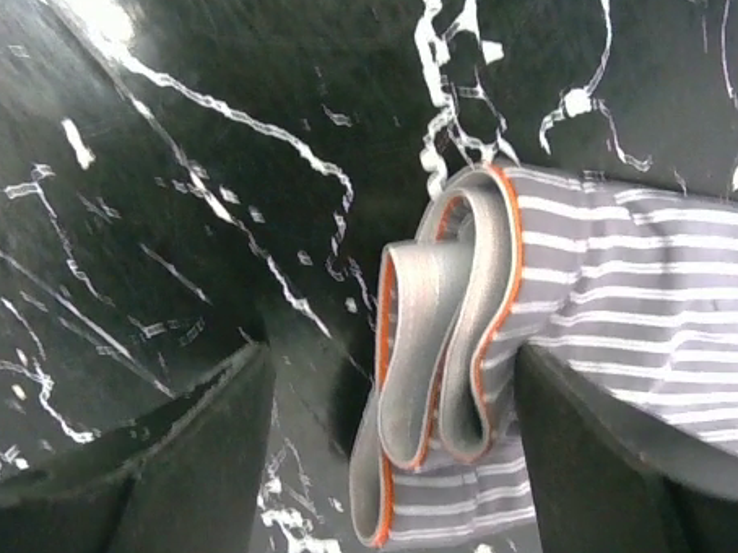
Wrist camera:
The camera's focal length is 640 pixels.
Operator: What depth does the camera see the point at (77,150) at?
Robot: I'd estimate 12.6 centimetres.
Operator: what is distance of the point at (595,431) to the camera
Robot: I'd estimate 8.7 centimetres.
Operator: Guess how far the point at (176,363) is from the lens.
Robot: Looks like 14.9 centimetres.
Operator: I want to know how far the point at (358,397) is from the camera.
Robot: It's roughly 16.5 centimetres from the lens.
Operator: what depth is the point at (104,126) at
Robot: Roughly 12.5 centimetres.
